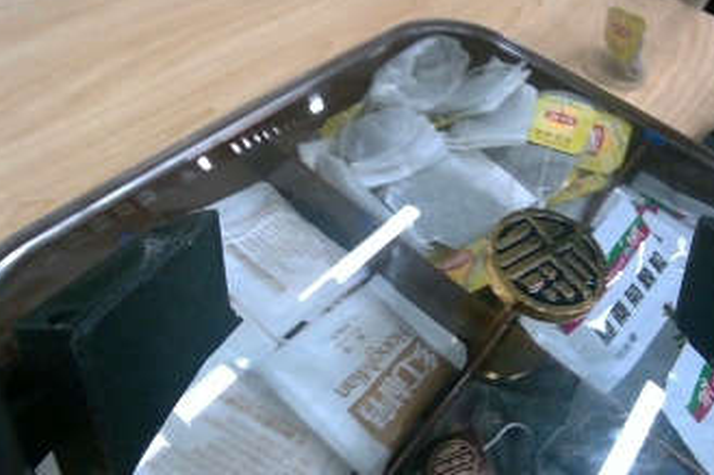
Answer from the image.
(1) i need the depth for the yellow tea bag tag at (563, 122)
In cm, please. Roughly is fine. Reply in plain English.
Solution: Depth: 22 centimeters.
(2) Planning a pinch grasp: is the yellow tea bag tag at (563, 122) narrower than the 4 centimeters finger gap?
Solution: Yes.
